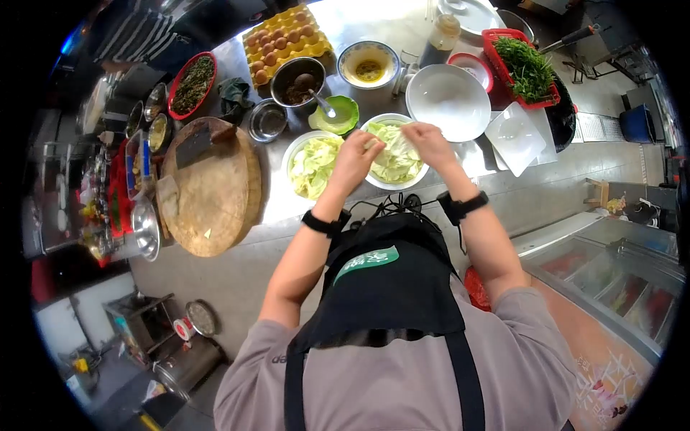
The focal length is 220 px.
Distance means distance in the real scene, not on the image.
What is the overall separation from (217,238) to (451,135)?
754mm

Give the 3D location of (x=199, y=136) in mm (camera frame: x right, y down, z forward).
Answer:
(-523, -262, 556)

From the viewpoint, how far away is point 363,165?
38.0 cm

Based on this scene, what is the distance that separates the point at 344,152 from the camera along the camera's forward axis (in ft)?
1.206

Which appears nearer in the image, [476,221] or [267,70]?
[476,221]

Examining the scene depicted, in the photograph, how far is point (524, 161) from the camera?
0.527m

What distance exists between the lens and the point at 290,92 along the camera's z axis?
0.565 m

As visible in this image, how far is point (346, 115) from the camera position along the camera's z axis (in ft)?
1.876

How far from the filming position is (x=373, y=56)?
0.543m

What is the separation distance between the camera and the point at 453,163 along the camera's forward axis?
1.172 feet

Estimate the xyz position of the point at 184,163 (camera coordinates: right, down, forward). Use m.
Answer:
(-0.621, -0.185, 0.592)

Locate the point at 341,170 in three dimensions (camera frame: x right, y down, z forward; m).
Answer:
(-0.027, -0.075, 0.367)

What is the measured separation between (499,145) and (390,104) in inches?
13.82

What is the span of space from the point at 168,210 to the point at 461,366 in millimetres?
944

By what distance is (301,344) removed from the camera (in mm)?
218

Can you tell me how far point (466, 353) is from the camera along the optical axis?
0.172 meters

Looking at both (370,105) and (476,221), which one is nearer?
(476,221)

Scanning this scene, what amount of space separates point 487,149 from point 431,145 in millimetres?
369

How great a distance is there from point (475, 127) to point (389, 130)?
24.7cm

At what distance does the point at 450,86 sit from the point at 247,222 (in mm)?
727
